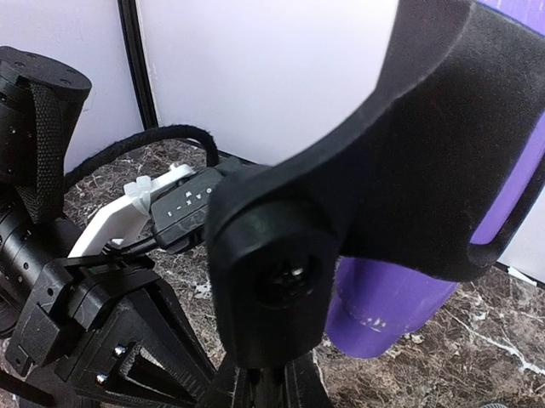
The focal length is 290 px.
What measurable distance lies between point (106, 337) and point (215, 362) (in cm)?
20.1

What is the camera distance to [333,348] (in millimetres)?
286

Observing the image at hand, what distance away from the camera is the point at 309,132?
1.507ft

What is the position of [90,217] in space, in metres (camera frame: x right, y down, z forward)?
(-0.300, 0.021, 0.442)

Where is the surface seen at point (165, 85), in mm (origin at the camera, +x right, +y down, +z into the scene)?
(-222, -267, 591)

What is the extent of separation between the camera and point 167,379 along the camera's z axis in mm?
136

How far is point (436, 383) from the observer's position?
0.239 m

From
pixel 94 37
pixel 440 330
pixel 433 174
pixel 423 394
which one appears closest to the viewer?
pixel 433 174

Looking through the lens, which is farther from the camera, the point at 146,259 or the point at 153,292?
the point at 146,259

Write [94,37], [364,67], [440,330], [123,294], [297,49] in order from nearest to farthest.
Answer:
[123,294] < [440,330] < [364,67] < [297,49] < [94,37]

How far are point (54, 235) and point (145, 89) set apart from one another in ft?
1.963

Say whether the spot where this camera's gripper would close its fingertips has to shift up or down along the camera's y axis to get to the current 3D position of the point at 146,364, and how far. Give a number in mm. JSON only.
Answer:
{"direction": "down", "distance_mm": 38}

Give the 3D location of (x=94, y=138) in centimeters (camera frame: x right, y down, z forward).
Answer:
(-38.2, -15.0, 57.0)

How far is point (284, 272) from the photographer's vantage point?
0.046 metres

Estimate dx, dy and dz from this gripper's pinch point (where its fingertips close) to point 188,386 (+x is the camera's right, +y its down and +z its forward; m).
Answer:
(-0.037, 0.036, 0.026)

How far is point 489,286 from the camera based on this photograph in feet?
1.057

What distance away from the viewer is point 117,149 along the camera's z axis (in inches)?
4.79

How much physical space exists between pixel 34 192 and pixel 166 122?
1.942 ft

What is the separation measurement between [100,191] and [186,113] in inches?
9.88

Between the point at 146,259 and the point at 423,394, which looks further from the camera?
the point at 423,394

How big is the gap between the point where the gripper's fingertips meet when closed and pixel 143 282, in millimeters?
74

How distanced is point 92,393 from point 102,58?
63.7 centimetres

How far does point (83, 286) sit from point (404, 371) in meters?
0.311

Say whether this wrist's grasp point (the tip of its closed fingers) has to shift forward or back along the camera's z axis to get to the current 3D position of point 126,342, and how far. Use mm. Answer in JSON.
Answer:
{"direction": "forward", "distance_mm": 18}

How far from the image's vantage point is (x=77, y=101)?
117 mm

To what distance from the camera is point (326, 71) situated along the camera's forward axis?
38.4 centimetres

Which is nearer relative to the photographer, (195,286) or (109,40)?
(195,286)
